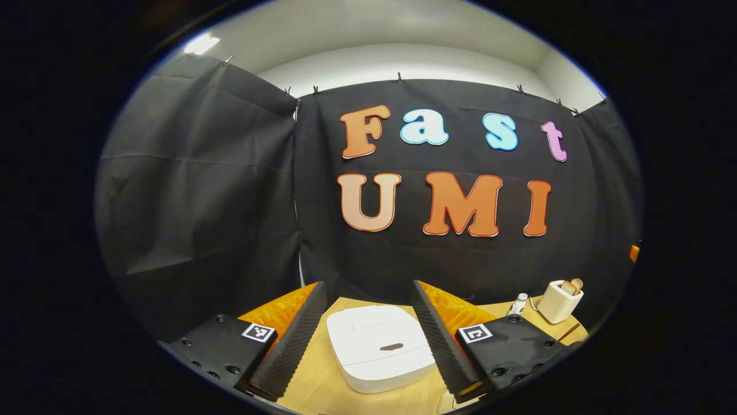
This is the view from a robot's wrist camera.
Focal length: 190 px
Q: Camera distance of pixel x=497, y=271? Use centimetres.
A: 63.6
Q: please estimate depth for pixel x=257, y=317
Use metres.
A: 0.075
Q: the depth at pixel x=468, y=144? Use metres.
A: 0.683
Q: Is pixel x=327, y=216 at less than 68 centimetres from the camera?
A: no
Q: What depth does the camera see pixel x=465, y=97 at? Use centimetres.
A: 66.7
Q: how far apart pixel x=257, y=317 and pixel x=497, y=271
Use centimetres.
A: 89.9
